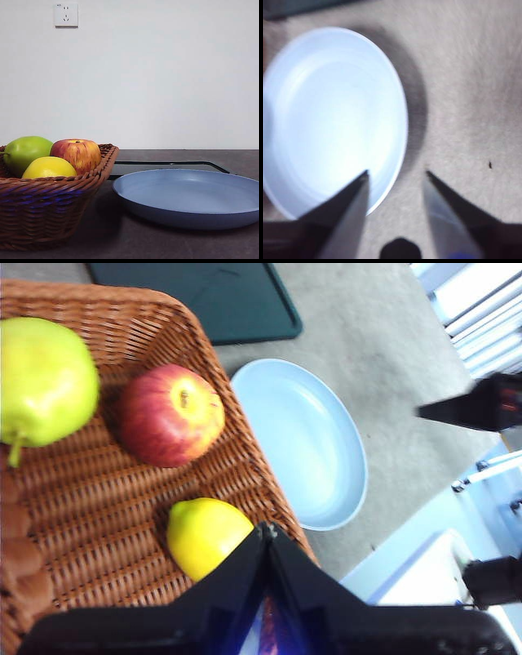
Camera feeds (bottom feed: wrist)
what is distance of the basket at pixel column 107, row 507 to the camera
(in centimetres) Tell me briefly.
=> The camera is separated from the basket at pixel column 107, row 507 by 26.9 cm.
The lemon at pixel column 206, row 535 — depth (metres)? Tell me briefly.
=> In camera coordinates, the lemon at pixel column 206, row 535 has a depth of 0.252 m.
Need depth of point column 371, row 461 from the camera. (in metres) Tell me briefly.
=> The range from the camera to point column 371, row 461 is 0.509 m.
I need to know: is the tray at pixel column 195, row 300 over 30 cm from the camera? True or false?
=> True.
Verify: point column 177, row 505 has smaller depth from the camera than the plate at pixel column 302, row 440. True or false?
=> True.
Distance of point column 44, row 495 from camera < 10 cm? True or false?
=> False.
